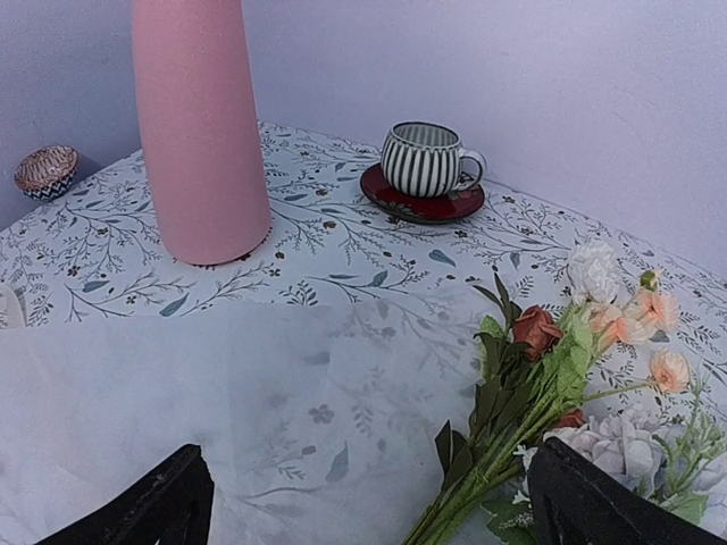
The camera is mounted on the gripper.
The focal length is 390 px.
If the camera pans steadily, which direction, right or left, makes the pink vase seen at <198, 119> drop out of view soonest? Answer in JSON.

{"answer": "right"}

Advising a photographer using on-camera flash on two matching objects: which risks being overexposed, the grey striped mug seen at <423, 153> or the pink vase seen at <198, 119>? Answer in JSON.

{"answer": "the pink vase"}

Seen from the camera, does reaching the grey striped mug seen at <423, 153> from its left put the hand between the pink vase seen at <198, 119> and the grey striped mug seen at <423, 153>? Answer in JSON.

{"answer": "yes"}

